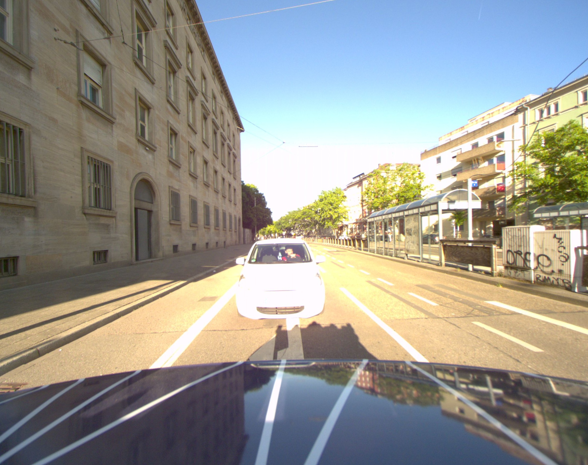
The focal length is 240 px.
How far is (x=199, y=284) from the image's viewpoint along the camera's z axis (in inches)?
340

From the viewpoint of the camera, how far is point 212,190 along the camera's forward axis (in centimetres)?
2451

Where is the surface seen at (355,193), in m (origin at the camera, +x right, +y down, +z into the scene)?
(16.55, -10.61, 66.89)

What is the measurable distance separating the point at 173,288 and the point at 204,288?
960 mm

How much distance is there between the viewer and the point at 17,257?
6.36 m

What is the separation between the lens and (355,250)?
20.8 m

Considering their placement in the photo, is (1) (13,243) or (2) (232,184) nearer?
(1) (13,243)

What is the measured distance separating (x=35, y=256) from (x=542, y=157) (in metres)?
34.7

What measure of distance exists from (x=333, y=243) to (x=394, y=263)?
18.3 m

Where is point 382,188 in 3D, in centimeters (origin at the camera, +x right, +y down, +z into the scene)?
(1555, -777, 4374)

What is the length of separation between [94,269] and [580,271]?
14.4 meters

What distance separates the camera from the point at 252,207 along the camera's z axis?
2336 inches

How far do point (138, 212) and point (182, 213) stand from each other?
4.91m

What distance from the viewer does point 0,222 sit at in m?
6.01

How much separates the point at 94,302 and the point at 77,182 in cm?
521

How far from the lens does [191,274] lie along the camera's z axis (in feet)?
33.1

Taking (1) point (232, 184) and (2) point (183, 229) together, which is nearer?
(2) point (183, 229)

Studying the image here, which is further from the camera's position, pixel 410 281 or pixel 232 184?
pixel 232 184

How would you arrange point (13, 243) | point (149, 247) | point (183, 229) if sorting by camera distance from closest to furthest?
point (13, 243)
point (149, 247)
point (183, 229)

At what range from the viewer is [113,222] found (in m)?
10.1

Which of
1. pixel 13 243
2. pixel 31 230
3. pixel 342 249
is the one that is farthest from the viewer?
pixel 342 249

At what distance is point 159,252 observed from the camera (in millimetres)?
13807

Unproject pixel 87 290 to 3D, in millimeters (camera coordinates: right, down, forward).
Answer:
(-6199, 1717, 6901)
